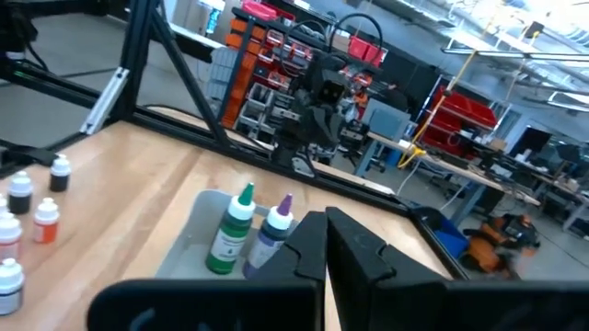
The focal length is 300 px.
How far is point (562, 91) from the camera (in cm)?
450.6
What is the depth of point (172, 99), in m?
3.183
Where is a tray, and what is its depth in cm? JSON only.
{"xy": [182, 266], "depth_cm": 34.2}
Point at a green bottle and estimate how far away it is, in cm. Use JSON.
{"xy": [236, 221], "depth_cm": 32.7}
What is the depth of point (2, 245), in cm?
26.2
